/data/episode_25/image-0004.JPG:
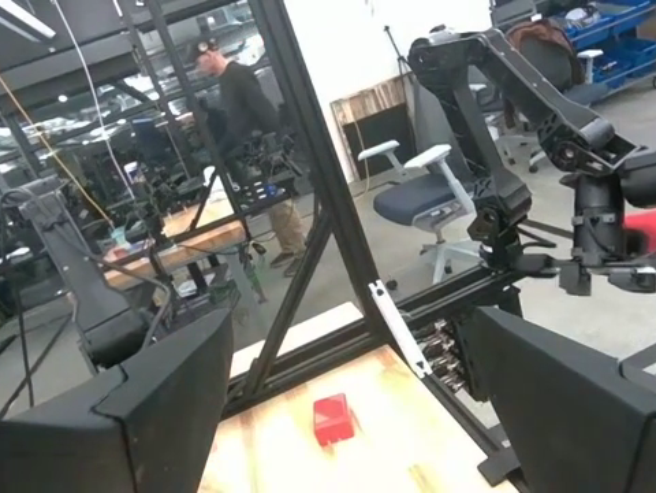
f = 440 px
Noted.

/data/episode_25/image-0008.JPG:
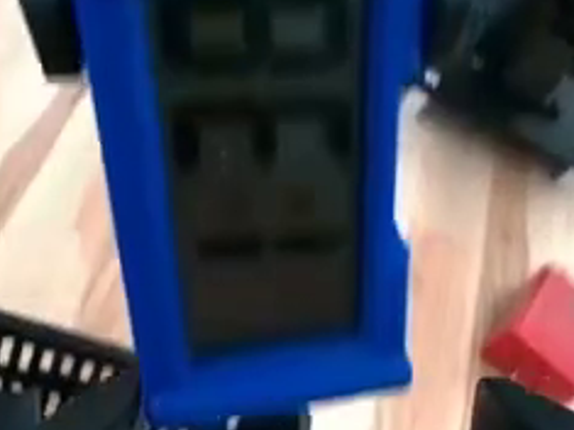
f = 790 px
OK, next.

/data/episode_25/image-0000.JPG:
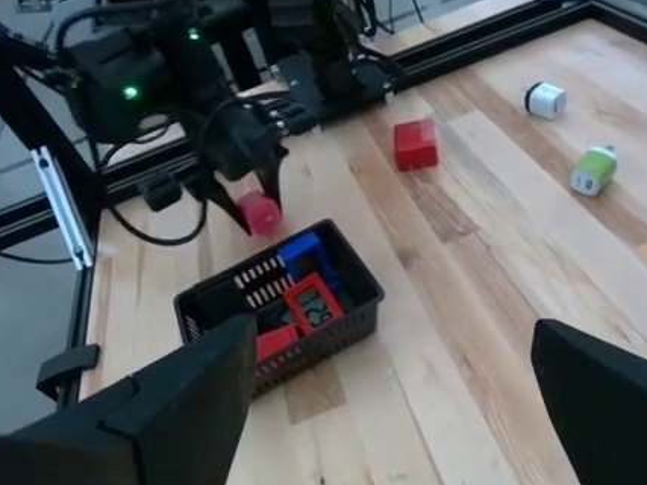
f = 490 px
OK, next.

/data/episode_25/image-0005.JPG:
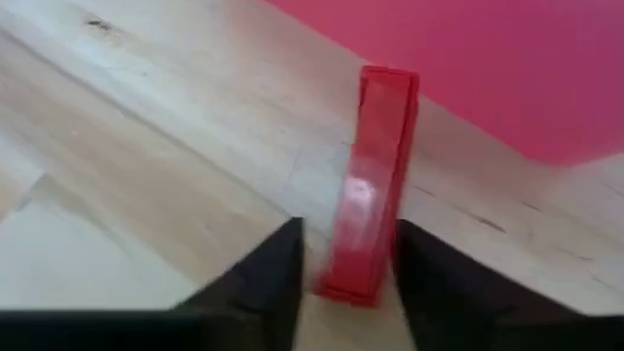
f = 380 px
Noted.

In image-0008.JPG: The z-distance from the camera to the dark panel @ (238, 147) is 8 centimetres.
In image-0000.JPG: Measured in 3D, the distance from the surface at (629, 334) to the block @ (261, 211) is 35 centimetres.
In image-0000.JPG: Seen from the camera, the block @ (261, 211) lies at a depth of 51 centimetres.
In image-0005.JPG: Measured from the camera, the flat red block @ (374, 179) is 10 centimetres away.
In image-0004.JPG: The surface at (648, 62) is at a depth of 455 centimetres.
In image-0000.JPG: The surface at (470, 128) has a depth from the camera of 57 centimetres.
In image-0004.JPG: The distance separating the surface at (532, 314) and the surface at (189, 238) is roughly 162 centimetres.
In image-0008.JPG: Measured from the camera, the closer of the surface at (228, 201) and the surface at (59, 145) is the surface at (228, 201).
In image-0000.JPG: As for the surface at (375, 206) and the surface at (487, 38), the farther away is the surface at (487, 38).
